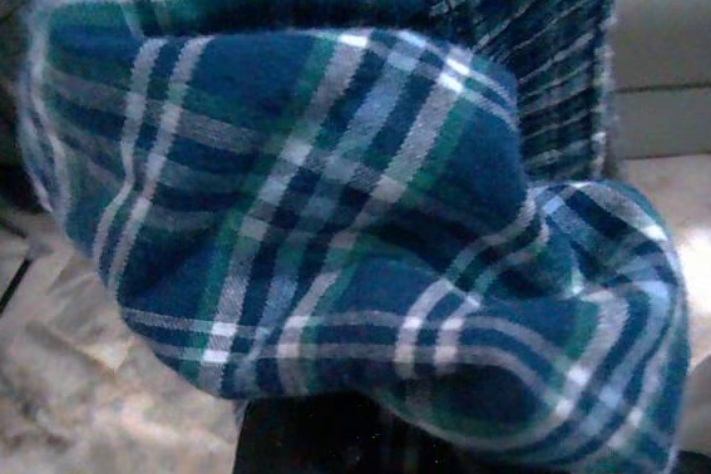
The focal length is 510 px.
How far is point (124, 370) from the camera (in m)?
0.943
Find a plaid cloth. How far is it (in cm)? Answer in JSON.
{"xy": [322, 168], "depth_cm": 5.7}
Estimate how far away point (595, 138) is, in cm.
8.1
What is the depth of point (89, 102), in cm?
5.9
